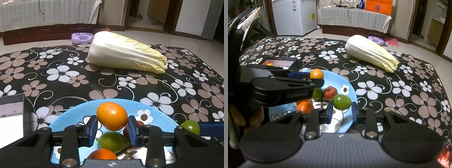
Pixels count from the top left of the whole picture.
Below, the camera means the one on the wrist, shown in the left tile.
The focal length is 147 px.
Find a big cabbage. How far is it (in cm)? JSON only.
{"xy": [124, 53], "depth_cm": 33.0}
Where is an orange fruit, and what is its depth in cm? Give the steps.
Location: (112, 115)
Opposite edges: (100, 104), (123, 127)
Apparent span = √((123 − 100)² + (127 − 104)²) = 33 px
Real span ≈ 3.6 cm
Distance = focal length × real span ÷ apparent span = 147 × 3.6 ÷ 33 = 16.0 cm
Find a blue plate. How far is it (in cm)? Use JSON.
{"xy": [160, 116], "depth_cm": 21.8}
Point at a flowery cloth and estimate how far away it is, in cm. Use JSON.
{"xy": [38, 73], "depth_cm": 31.7}
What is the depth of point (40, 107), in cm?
23.8
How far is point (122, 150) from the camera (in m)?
0.191
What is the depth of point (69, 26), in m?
1.530
